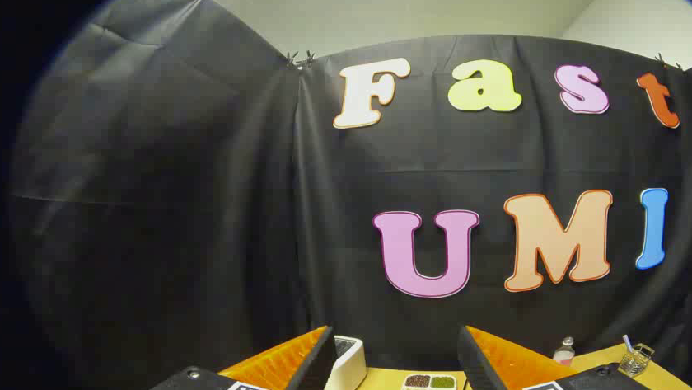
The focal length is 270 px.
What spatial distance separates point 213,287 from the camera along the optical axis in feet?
1.777

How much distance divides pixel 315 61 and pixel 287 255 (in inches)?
35.53

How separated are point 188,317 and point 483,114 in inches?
38.72

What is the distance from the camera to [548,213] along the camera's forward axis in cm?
56.0

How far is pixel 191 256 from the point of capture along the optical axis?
0.508 metres

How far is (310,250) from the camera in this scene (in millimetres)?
875

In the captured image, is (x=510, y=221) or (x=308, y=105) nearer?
(x=510, y=221)

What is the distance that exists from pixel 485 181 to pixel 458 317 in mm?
467

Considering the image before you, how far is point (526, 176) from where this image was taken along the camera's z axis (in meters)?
0.602

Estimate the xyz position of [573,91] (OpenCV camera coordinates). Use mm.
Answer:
(704, -410, 552)

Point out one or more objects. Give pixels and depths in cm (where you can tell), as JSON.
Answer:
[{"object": "white box", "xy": [347, 366], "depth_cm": 56.5}, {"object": "glass", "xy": [636, 358]}, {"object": "divided snack dish", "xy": [428, 385], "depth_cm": 54.1}]

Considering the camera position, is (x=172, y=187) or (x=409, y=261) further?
(x=409, y=261)

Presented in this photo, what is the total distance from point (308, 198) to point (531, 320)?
85.5 centimetres

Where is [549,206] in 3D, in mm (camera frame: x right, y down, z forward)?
(547, 27, 561)

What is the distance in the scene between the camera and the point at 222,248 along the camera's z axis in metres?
0.596

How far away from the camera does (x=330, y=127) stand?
911 millimetres

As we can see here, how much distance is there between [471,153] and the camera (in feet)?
2.236

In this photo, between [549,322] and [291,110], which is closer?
[549,322]
